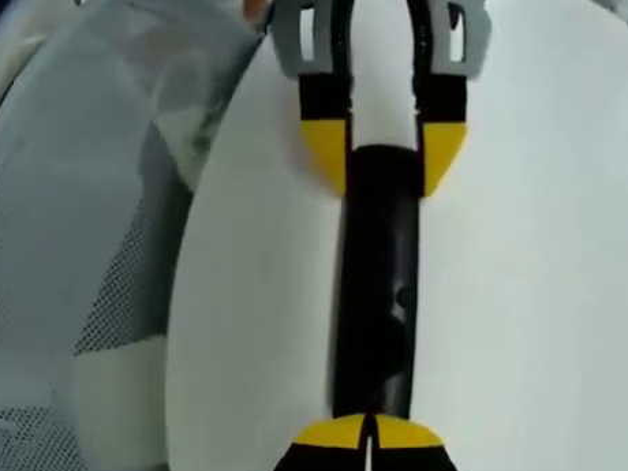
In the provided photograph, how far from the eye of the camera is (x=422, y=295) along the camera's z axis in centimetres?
13.6

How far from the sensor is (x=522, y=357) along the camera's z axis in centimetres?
11.3

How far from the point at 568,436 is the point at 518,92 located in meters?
0.253

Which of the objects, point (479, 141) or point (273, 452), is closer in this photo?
point (273, 452)

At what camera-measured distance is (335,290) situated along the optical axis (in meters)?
0.146

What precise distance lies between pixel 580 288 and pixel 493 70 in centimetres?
18.5

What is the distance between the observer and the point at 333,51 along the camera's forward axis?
4.19 inches

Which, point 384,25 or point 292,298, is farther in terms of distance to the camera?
point 384,25

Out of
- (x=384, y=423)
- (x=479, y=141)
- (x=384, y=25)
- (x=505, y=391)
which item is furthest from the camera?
(x=384, y=25)

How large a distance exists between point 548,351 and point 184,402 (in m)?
0.215

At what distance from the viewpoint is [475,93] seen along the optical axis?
6.77 inches

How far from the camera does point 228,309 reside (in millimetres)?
154

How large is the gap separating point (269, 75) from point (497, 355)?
0.830 feet

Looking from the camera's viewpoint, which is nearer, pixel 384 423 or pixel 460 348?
pixel 384 423

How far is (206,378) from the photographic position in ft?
0.471

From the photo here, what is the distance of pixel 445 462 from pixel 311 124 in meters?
0.138

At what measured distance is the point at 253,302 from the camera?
152 mm

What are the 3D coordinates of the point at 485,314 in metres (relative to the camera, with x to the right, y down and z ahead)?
(0.088, 0.040, 0.126)

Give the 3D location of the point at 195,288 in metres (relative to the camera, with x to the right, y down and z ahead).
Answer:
(-0.072, 0.029, 0.162)

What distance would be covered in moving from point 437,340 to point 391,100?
15.7 cm

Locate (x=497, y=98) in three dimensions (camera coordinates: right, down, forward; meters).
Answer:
(0.130, -0.109, 0.168)

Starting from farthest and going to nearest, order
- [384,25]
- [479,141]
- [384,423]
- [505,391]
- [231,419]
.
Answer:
[384,25]
[479,141]
[231,419]
[505,391]
[384,423]

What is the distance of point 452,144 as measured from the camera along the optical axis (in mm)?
118
